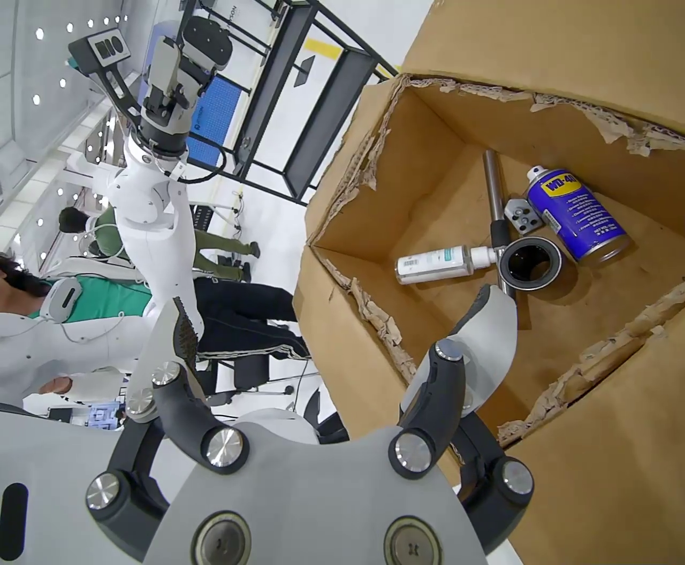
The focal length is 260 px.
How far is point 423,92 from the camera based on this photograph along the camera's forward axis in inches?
10.54

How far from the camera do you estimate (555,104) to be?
0.155 m

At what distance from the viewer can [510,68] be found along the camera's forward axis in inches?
6.73

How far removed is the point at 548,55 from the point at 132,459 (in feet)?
0.978

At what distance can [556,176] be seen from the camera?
0.235 m

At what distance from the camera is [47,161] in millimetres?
3922

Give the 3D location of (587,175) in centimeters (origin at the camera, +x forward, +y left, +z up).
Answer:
(21.5, -24.6, 9.4)

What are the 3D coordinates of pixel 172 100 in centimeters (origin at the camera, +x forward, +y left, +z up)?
(28.9, 17.6, 20.4)

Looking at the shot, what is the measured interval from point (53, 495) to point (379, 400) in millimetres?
355

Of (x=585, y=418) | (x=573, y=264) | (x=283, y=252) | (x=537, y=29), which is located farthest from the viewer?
(x=283, y=252)

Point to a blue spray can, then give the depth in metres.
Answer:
(574,213), 0.218 metres

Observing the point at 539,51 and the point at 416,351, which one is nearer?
the point at 539,51

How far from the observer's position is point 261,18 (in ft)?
10.317

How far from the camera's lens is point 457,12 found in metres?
0.206

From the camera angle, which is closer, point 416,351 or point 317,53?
point 416,351

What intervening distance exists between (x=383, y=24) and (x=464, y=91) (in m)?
2.131

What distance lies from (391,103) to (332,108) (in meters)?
1.231

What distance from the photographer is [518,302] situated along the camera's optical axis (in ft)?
0.933
